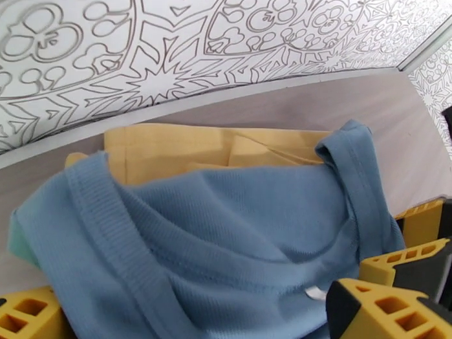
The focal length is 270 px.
**Question:** The gripper needs to line up with the folded mustard cloth at column 193, row 149; what side-to-side move does that take in m?
**Answer:** The lateral offset of the folded mustard cloth at column 193, row 149 from the gripper fingertips is 0.007 m left.

**Question:** To get the folded mustard cloth at column 193, row 149 straight ahead of the gripper, up or down in its camera view?
**Answer:** To aim directly at the folded mustard cloth at column 193, row 149, the end effector must shift, in its own camera frame, up.

**Question:** How far must you still advance to be level with the folded mustard cloth at column 193, row 149 in m?
**Answer:** In the pointing direction, the distance still to close between the jaws and the folded mustard cloth at column 193, row 149 is 0.109 m.

